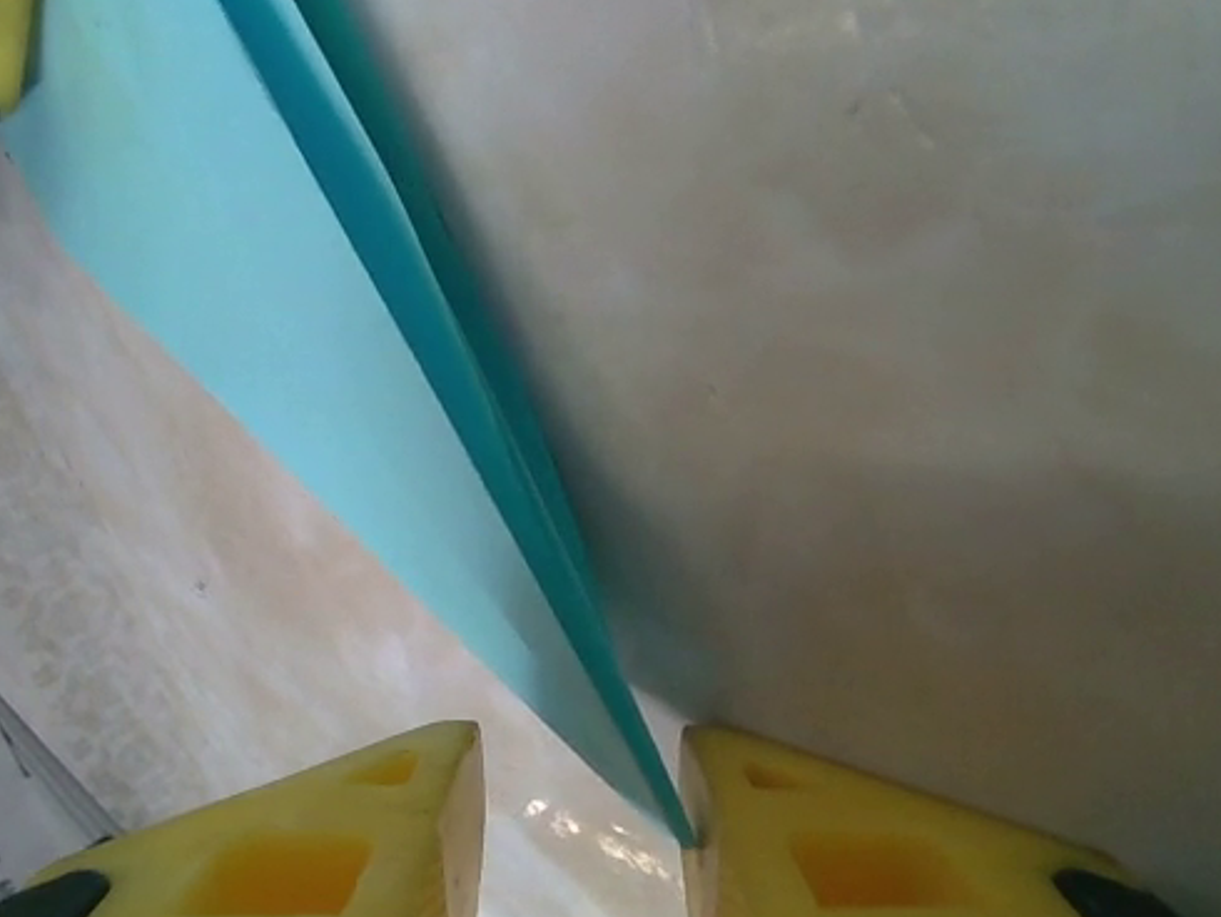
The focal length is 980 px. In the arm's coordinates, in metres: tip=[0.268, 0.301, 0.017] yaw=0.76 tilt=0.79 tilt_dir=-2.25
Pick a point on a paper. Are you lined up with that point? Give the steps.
Paper: pixel (205, 218)
Spot straight below the gripper: (585, 772)
Gap right in the image ≈ -0.065 m
Gap up in the image ≈ 0.038 m
Image right, in the arm's axes = (cos(yaw), sin(yaw)) = (cos(0.76), sin(0.76)) = (0.725, 0.689)
Image up, in the arm's axes = (-sin(yaw), cos(yaw)) = (-0.689, 0.725)
Move = gap right × image right + gap up × image up = -0.065 × (0.725, 0.689) + 0.038 × (-0.689, 0.725) = (-0.073, -0.017) m
New position = tip + move = (0.268, 0.301) + (-0.073, -0.017) = (0.195, 0.284) m
Distance to move = √((-0.073)² + (-0.017)²) = 0.075 m
Lined up (within 0.02 m)? 0.075 ≥ 0.02, so no
